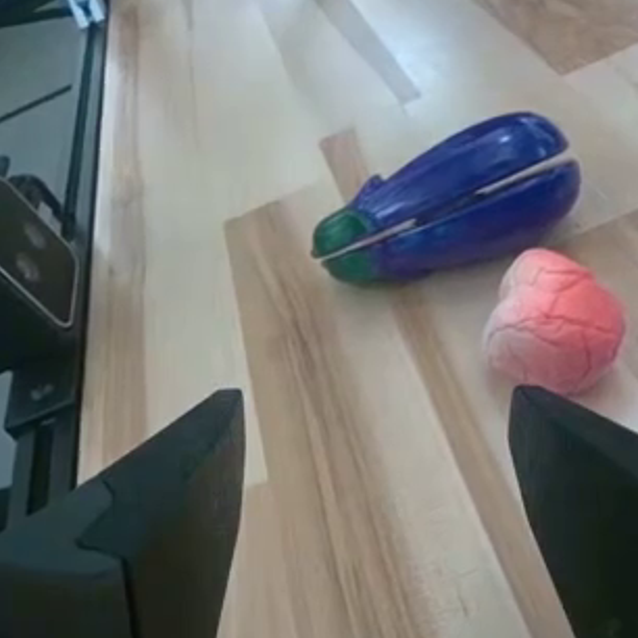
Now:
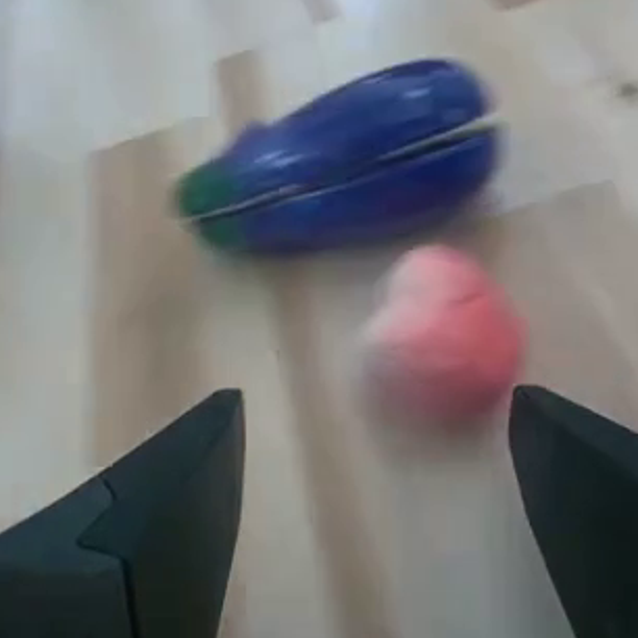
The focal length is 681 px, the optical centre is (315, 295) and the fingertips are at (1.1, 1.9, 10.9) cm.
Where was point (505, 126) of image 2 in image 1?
[576, 162]
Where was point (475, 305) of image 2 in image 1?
[582, 288]
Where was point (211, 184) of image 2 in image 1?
[338, 228]
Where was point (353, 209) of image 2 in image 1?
[459, 237]
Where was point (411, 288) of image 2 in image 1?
[527, 280]
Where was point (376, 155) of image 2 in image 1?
[475, 190]
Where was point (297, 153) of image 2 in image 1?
[409, 195]
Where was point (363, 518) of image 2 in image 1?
[505, 471]
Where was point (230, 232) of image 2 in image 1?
[357, 265]
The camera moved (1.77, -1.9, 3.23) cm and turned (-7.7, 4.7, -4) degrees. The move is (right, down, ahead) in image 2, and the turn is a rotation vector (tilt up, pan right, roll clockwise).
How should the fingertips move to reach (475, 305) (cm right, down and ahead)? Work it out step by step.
Same point in image 1: (582, 288)
Lens distortion: small
Corrected for the turn = (582, 288) rotated by (7.7, -4.7, 4) degrees = (524, 214)
Parallax in y = 214 - 305 = -91 px
Pixels from centre = 214 - 295 = -81 px
Depth = (focal length * move down - pixels from centre * move ahead) / parallax = (681 * (-1.9) - (-81) * 3.23) / (-91) = (-1293.9 - (-261.63)) / (-91) = -1032.27 / (-91) = 11.3 cm
Right of the camera = (x - centre x) * depth / focal length = (475 - 315) * 11.3 / 681 = 2.7 cm
Down from the camera = (y - centre y) * depth / focal length = (305 - 295) * 11.3 / 681 = 0.2 cm
Offset = (right, down, depth) - fingertips = (2.7, 0.2, 11.3) - (1.1, 1.9, 10.9) = (1.6, -1.7, 0.4) cm
Between the fingers? maybe
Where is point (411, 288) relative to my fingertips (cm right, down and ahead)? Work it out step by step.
Same point in image 1: (527, 280)
Lens distortion: small
Corrected for the turn = (527, 280) rotated by (7.7, -4.7, 4) degrees = (473, 202)
Parallax in y = 202 - 288 = -86 px
Pixels from centre = 202 - 295 = -93 px
Depth = (focal length * move down - pixels from centre * move ahead) / parallax = (681 * (-1.9) - (-93) * 3.23) / (-86) = (-1293.9 - (-300.39)) / (-86) = -993.51 / (-86) = 11.6 cm
Right of the camera = (x - centre x) * depth / focal length = (411 - 315) * 11.6 / 681 = 1.6 cm
Down from the camera = (y - centre y) * depth / focal length = (288 - 295) * 11.6 / 681 = -0.1 cm
Offset = (right, down, depth) - fingertips = (1.6, -0.1, 11.6) - (1.1, 1.9, 10.9) = (0.5, -2.0, 0.7) cm
Between the fingers? maybe
